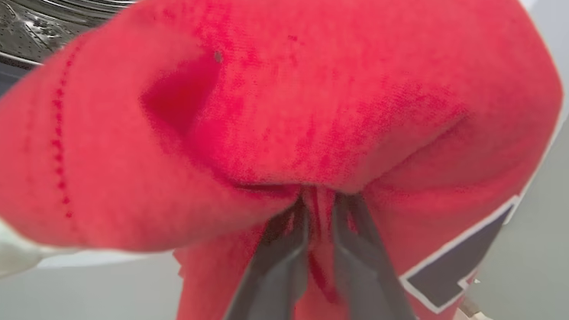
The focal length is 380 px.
Give the 3D distance separating point (125, 269) and point (15, 18). Answer: 36.4 centimeters
Give the 3D distance separating point (367, 261) and point (551, 253). Answer: 51.4 centimeters
Give the 3D distance separating point (508, 133) and point (547, 104). Answer: 1.3 centimeters
Between point (508, 133) and point (15, 18), which is further from where the shot was taken? Answer: point (15, 18)
Is it point (125, 269) or point (547, 104) that's closer to the camera? Answer: point (547, 104)
